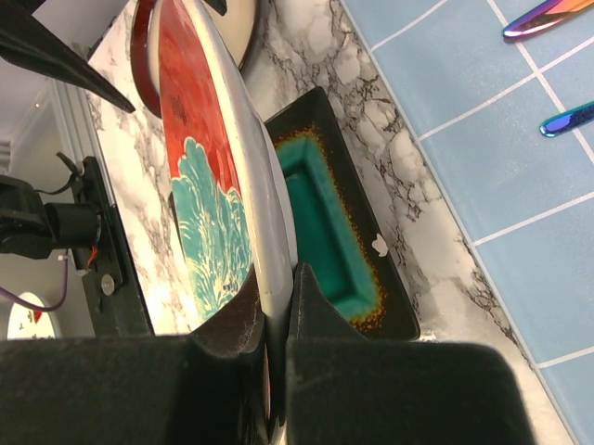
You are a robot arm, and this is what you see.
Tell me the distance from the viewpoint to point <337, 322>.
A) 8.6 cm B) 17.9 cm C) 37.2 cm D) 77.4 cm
A) 8.6 cm
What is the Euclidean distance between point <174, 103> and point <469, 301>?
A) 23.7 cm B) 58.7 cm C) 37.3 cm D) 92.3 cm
A) 23.7 cm
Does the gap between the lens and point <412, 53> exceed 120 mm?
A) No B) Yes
B) Yes
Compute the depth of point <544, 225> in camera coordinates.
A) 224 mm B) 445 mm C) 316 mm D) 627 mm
A) 224 mm
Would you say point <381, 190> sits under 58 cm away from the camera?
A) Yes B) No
A) Yes
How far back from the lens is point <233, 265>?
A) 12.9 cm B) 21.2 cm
B) 21.2 cm
